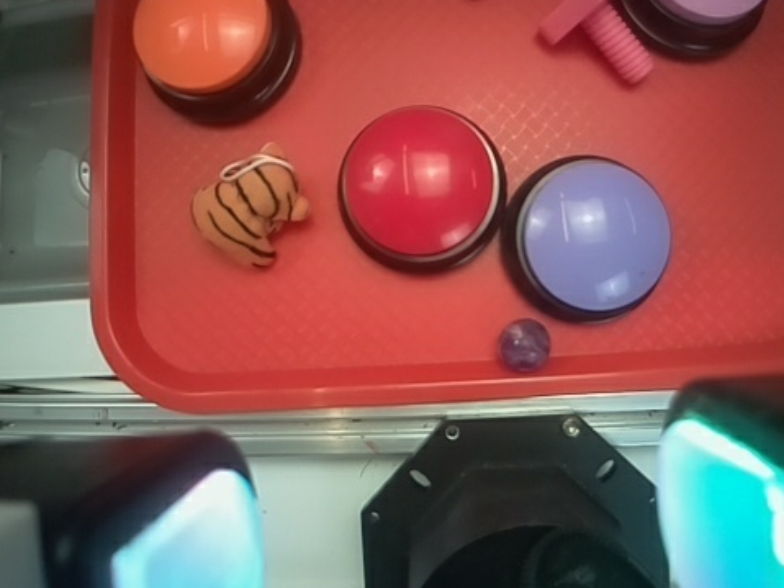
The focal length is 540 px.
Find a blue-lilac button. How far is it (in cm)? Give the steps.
Pixel: (590, 231)
Edge pixels: (547, 308), (633, 170)
Size in pixels = √((633 - 547)² + (308 - 170)²) = 163 px
Physical size ≈ 8.0 cm
Depth = focal length × physical size / size in pixels = 540 × 8.0 / 163 = 26.5 cm
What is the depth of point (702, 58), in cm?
30.2
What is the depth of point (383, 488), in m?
0.267
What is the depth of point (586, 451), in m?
0.268
